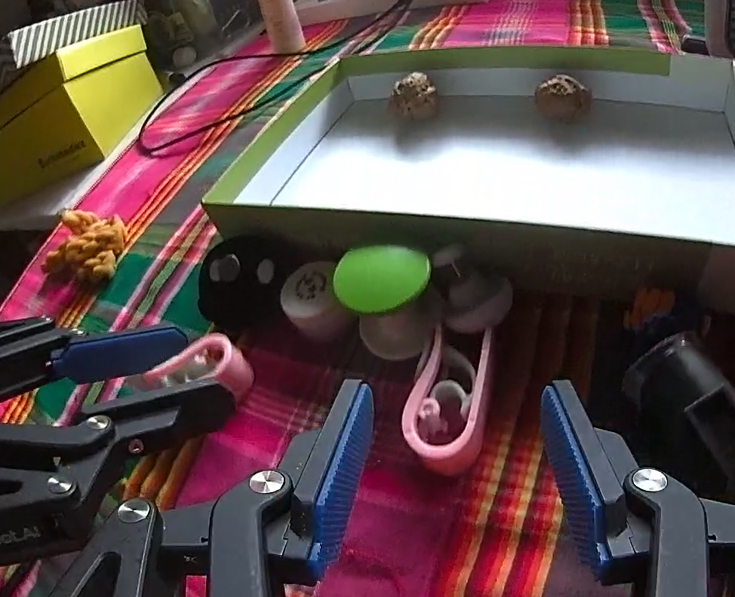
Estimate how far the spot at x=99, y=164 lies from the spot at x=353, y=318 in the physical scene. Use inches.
~15.3 in
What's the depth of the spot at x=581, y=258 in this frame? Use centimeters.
~13.4 cm
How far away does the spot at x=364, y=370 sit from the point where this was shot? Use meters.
~0.164 m
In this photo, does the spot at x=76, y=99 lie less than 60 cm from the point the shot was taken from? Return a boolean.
True
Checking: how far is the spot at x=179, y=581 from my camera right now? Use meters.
~0.072 m
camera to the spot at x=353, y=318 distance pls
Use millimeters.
~177 mm
